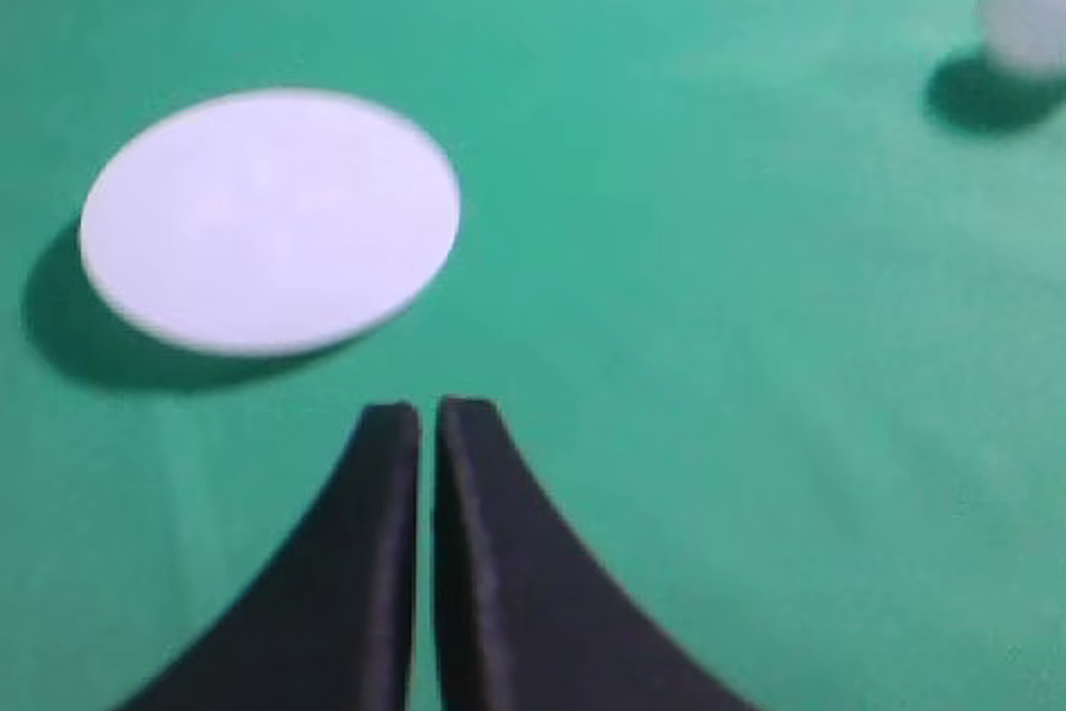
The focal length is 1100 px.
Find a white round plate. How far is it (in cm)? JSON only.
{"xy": [268, 221], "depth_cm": 34.8}
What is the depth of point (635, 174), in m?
0.352
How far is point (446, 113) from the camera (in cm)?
39.2
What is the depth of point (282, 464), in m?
0.282
